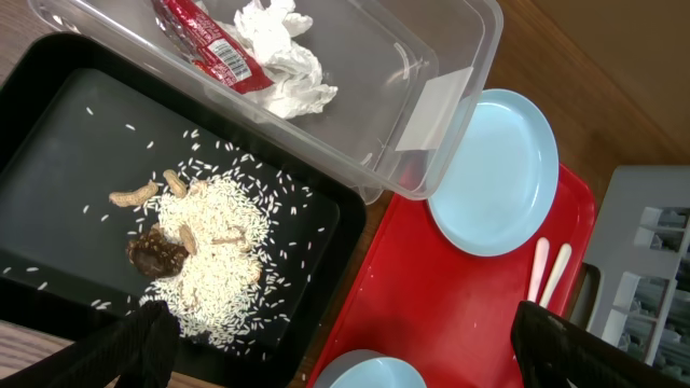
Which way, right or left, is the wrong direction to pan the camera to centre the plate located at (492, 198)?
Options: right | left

left

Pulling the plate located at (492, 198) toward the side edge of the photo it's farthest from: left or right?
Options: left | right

left

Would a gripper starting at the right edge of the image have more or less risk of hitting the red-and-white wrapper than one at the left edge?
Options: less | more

less

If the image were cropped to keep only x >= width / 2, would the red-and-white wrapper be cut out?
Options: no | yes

yes

